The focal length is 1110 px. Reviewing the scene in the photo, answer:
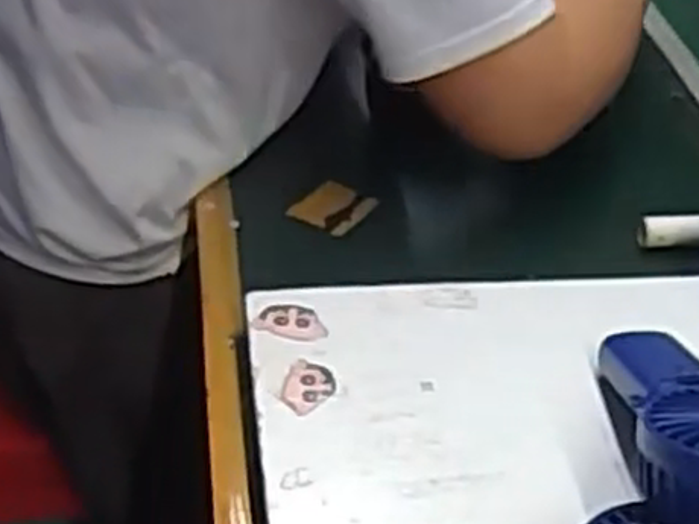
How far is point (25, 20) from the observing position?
0.745 meters

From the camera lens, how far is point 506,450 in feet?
1.810

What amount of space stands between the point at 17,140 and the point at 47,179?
0.108ft

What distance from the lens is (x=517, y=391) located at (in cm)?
58.7

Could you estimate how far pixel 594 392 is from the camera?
0.586 meters

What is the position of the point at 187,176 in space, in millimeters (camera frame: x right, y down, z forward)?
(-111, -58, 779)

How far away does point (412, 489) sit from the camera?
1.735 ft

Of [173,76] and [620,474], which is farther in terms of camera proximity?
[173,76]

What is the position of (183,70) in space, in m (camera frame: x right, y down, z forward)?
(-0.111, -0.127, 0.760)

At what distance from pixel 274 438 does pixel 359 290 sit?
0.127 meters

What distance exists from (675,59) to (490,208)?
252 mm

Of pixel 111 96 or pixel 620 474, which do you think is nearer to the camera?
pixel 620 474

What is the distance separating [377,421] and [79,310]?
0.344 metres

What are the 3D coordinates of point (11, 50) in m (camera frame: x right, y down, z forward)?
(-0.224, -0.139, 0.760)

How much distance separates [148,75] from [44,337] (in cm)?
22.7

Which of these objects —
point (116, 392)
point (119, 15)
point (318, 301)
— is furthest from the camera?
point (116, 392)

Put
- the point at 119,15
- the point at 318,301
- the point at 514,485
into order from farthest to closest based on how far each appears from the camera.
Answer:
the point at 119,15
the point at 318,301
the point at 514,485

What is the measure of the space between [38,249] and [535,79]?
36.9 cm

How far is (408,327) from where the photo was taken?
625mm

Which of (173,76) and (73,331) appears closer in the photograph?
(173,76)

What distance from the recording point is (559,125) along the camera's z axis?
727mm

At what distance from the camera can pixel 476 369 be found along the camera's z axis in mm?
602

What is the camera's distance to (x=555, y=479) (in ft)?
1.763
